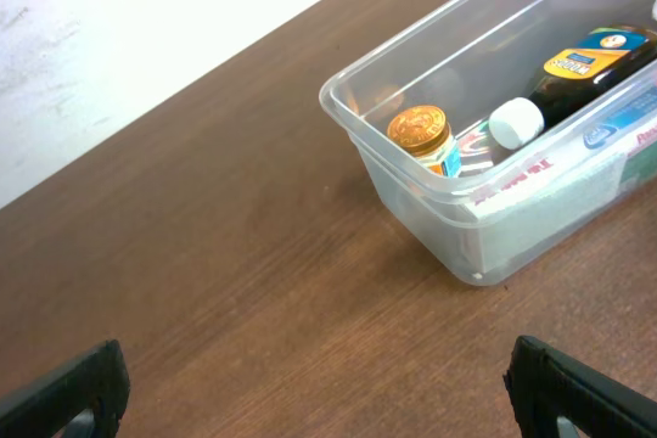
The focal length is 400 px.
How far the fingers are from the white cap at [516, 122]? 23.0cm
